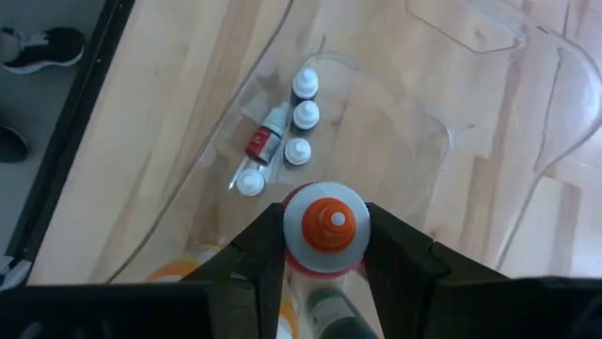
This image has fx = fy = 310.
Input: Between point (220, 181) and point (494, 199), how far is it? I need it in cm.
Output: They're about 22.6 centimeters apart.
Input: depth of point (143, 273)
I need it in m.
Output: Depth: 0.223 meters.
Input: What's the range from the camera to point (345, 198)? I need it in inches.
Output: Estimated at 3.7 inches.
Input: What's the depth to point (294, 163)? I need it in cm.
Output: That's 20.9 centimeters.
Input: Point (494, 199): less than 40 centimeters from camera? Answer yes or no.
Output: yes
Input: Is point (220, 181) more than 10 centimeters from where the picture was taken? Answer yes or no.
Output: yes
